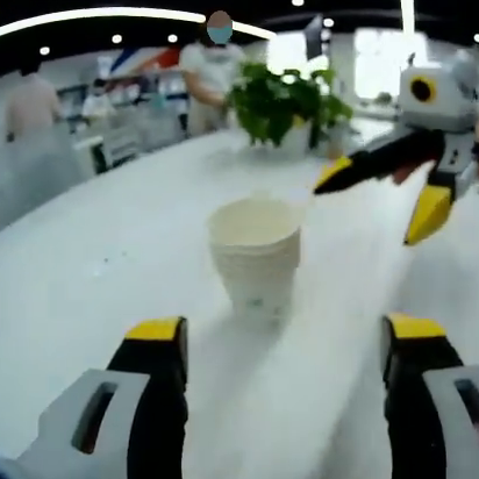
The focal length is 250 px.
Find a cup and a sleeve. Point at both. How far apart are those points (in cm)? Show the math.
Cup: pixel (254, 230), depth ≈ 20.4 cm
Sleeve: pixel (191, 56), depth ≈ 116.4 cm
Difference in the image plane ≈ 103.4 cm
Depth difference = 116.4 − 20.4 = 96.0 cm
Straight-line distance = √(difference in the image plane² + depth difference²) = √(103.4² + 96.0²) = 141.1 cm
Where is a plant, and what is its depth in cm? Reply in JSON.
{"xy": [269, 101], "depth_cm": 61.2}
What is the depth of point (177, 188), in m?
0.574
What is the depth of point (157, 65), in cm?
418.4
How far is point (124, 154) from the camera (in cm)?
227.9
